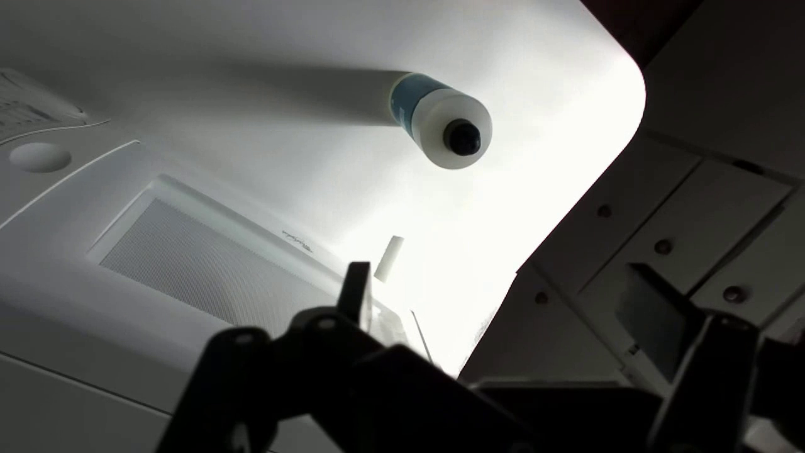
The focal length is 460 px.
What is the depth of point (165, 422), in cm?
27.3
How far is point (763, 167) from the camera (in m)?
0.848
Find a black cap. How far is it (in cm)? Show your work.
Pixel: (463, 138)
Edges: (448, 125), (478, 151)
Size in the image = √((478 − 448)² + (151 − 125)²) = 40 px
Real size ≈ 3.2 cm
Depth = focal length × real size / size in the image = 460 × 3.2 / 40 = 36.8 cm
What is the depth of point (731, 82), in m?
1.016
